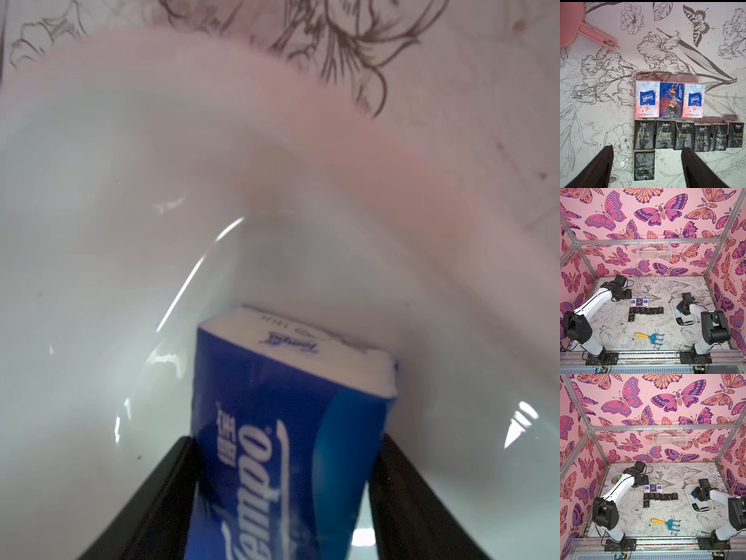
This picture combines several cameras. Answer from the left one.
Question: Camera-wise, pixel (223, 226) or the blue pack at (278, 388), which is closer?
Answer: The blue pack at (278, 388)

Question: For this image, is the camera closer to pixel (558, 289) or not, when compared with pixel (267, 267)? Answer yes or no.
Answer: Yes

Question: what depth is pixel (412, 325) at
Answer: Around 89 mm

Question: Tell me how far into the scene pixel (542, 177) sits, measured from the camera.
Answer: Around 74 mm

